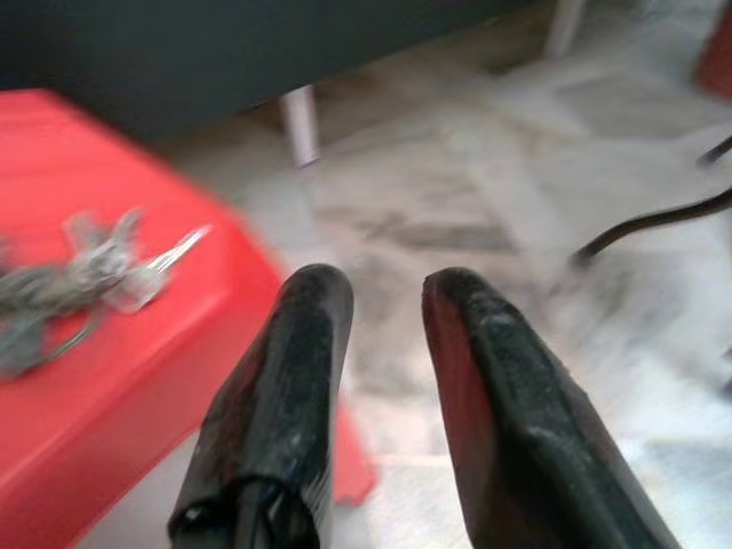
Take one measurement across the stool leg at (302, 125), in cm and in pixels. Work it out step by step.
Real span ≈ 5.3 cm
Edge pixels: (287, 128), (316, 124)
Span in pixels = √((316 - 287)² + (128 - 124)²) = 29 px
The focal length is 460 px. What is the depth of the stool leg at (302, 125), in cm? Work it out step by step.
Distance from the camera = focal length · real span / span in pixels = 460 · 5.3 / 29 = 84.1 cm
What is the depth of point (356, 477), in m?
0.49
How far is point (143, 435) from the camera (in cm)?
19.7
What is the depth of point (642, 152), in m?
0.91
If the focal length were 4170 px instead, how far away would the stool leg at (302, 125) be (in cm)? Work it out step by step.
Distance from the camera = focal length · real span / span in pixels = 4170 · 5.3 / 29 = 762.1 cm
